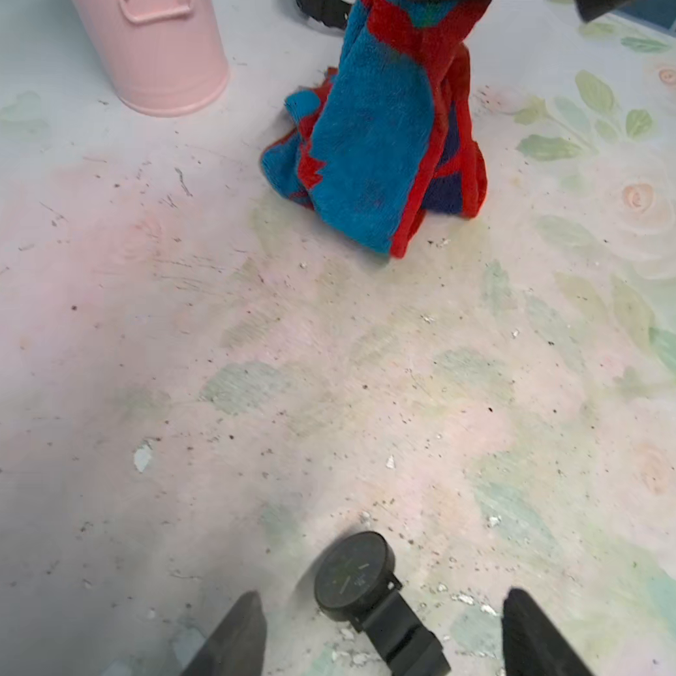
<question>Depth reading at the red-blue cloth?</question>
<answer>Approx. 24.0cm.</answer>
<question>Can I get the width of the round watch dial at (354,571)?</question>
<answer>Approx. 4.1cm.</answer>
<question>Work out how far the round watch dial at (354,571) is from the red-blue cloth at (376,160).</question>
<answer>Approx. 19.5cm.</answer>
<question>Depth estimate for the round watch dial at (354,571), please.</question>
<answer>Approx. 19.9cm.</answer>
